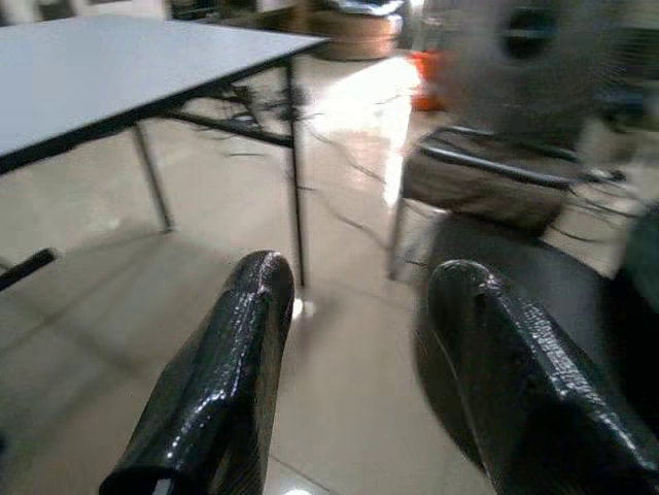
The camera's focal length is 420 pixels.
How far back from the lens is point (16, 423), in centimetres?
about 89.5 centimetres
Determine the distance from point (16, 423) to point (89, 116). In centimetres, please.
about 76.9 centimetres
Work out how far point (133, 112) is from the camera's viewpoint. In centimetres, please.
about 53.0 centimetres
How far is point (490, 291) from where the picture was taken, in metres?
about 0.080 metres
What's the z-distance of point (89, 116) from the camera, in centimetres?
about 49.7 centimetres
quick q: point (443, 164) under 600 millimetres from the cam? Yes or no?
no
